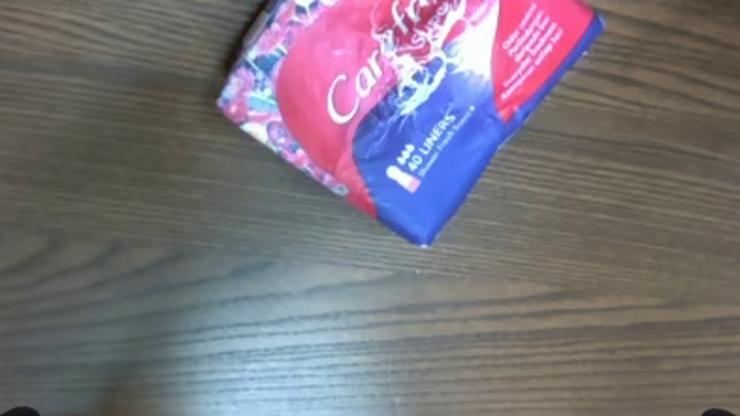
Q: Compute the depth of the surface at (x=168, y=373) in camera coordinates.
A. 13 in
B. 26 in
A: A
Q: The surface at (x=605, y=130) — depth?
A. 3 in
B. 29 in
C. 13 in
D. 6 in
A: C
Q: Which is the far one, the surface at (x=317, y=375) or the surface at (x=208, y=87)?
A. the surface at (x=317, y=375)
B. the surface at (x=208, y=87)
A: A
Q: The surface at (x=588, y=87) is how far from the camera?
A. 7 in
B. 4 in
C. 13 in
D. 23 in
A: C
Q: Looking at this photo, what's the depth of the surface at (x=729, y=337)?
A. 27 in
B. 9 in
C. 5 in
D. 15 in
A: D
